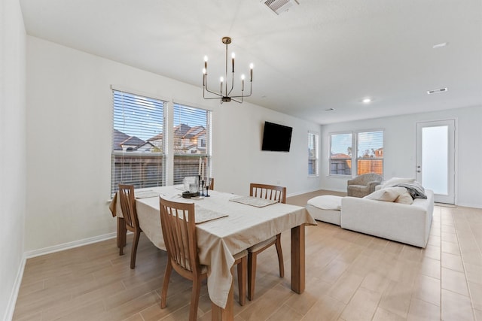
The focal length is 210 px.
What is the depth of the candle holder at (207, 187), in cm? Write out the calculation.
Opposite edges: (208, 177), (206, 197)
Actual size ≈ 23.7 cm
Size in the image = √((208 − 206)² + (197 − 177)²) = 20 px
Distance = focal length × actual size / size in the image = 210 × 23.7 / 20 = 248.8 cm
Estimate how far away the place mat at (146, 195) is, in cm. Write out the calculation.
Opposite edges: (134, 195), (158, 193)
Actual size ≈ 27.7 cm
Size in the image = √((158 − 134)² + (195 − 193)²) = 24 px
Distance = focal length × actual size / size in the image = 210 × 27.7 / 24 = 242.4 cm
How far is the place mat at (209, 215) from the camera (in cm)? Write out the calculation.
Opposite edges: (194, 215), (227, 215)
Actual size ≈ 25.5 cm
Size in the image = 227 − 194 = 33 px
Distance = focal length × actual size / size in the image = 210 × 25.5 / 33 = 162.3 cm
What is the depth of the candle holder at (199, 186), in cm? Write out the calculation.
Opposite edges: (199, 174), (199, 195)
Actual size ≈ 24.1 cm
Size in the image = 195 − 174 = 21 px
Distance = focal length × actual size / size in the image = 210 × 24.1 / 21 = 241.0 cm
